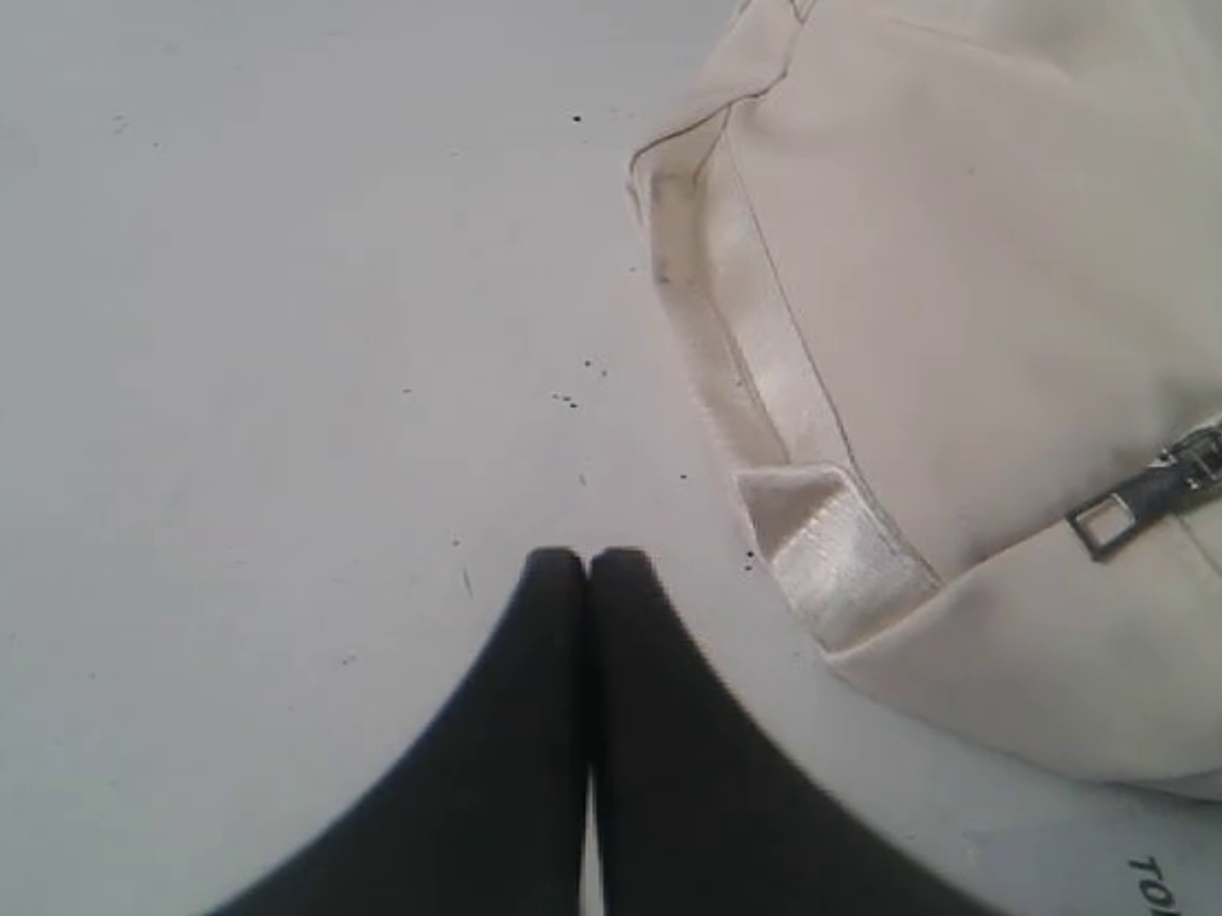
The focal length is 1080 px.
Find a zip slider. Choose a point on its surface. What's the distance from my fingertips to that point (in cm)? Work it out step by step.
Where the fingertips would meet: at (586, 627), depth ≈ 12.0 cm
Zip slider: at (1198, 465), depth ≈ 20.4 cm
Forward = object depth − fingertip depth = 20.4 − 12.0 = 8.4 cm
Right of the fingertips ≈ 11.5 cm
Down from the fingertips ≈ -0.8 cm
Straight-line distance = √(forward² + right² + down²) = √(8.4² + 11.5² + (-0.8)²) = 14.3 cm
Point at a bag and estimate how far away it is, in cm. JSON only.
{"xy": [958, 190], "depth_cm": 27.4}
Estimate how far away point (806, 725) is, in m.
0.25
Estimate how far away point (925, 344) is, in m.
0.26
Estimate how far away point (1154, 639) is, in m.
0.20
